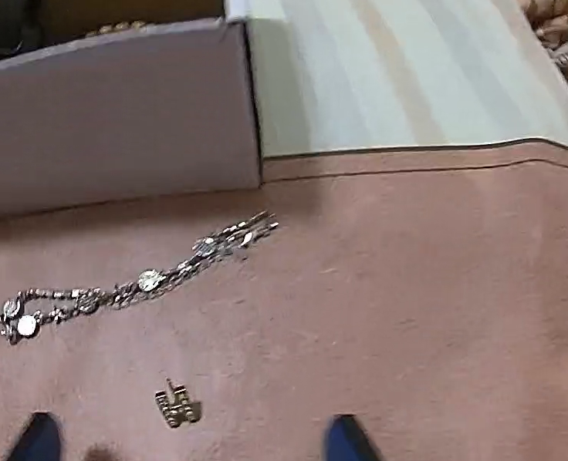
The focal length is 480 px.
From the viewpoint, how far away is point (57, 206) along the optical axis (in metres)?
0.167

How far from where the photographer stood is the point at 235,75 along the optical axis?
125 mm

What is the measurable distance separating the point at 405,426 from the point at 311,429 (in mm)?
28

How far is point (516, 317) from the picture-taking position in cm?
14.4

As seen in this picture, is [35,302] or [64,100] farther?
[35,302]

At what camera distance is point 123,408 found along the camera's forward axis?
128 millimetres

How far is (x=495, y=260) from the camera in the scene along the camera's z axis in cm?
15.5

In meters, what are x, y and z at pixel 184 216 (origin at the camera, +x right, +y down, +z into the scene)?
(-0.035, -0.005, 0.165)

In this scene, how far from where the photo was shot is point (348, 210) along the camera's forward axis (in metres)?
0.166

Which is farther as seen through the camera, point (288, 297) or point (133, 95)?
point (288, 297)

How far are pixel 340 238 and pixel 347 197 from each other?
17 mm

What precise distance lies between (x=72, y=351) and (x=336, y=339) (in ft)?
0.274

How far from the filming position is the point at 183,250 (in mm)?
158

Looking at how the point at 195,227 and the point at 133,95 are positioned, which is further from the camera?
the point at 195,227

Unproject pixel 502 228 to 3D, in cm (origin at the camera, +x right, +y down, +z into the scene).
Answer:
(8.1, -0.3, 16.2)

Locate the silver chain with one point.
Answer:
[139,287]

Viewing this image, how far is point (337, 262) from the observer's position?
15.5cm

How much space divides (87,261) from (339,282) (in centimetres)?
8.6
